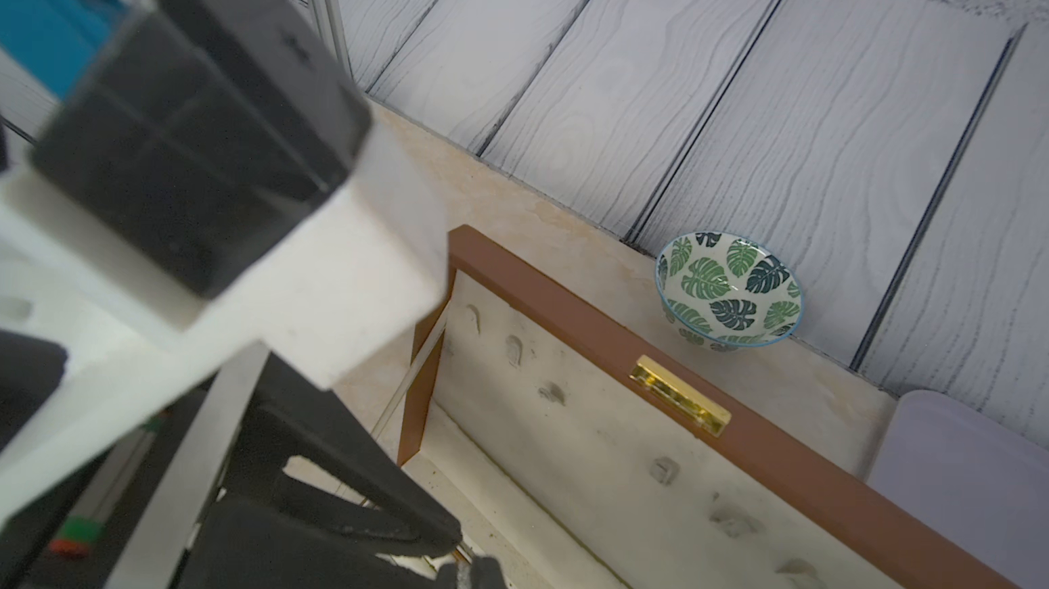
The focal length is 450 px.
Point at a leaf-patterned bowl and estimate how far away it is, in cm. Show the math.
Pixel: (729, 291)
Opposite edges: (720, 232), (738, 347)
Span in the image = sqrt((738 - 720)**2 + (347 - 232)**2) = 116 px
Actual span ~ 10.2 cm
Distance from the camera = focal length * actual span / span in the image = 450 * 10.2 / 116 = 39.6 cm
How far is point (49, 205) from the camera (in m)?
0.052
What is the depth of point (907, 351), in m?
0.376
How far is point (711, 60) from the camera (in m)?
0.393
